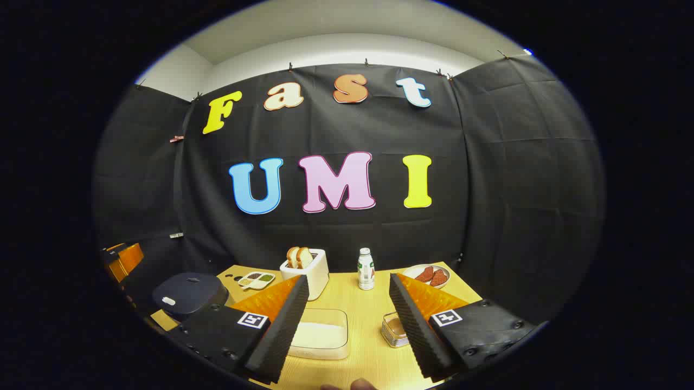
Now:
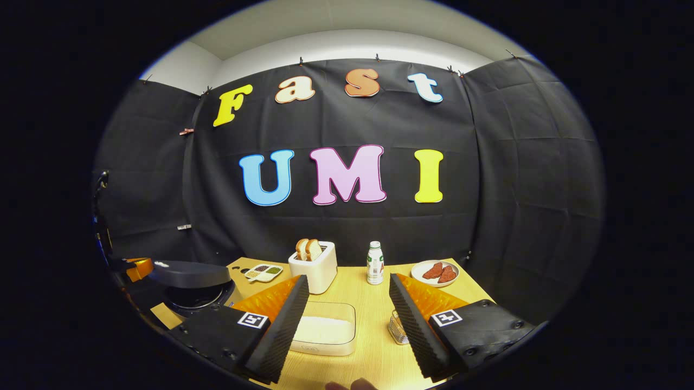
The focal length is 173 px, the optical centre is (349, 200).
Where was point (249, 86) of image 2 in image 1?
[239, 93]
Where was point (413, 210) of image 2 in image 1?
[403, 216]
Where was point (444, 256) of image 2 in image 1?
[434, 260]
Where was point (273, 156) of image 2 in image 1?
[262, 164]
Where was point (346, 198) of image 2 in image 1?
[335, 205]
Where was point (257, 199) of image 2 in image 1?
[247, 207]
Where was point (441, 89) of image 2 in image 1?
[430, 93]
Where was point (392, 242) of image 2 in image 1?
[382, 249]
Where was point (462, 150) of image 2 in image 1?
[450, 154]
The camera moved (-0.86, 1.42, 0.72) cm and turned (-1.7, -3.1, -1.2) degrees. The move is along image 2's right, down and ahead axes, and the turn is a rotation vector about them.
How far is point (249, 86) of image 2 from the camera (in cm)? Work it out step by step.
Same point in image 1: (239, 93)
Lens distortion: too large to triangulate
Estimated depth: about 78.4 cm
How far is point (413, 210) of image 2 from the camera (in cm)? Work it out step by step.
Same point in image 1: (403, 216)
Lens distortion: small
Without the rotation = (403, 216) rotated by (1.7, 3.1, 1.2) degrees = (413, 212)
Parallax in y = 212 - 210 = 2 px, too small to triangulate
Estimated depth: about 86.1 cm
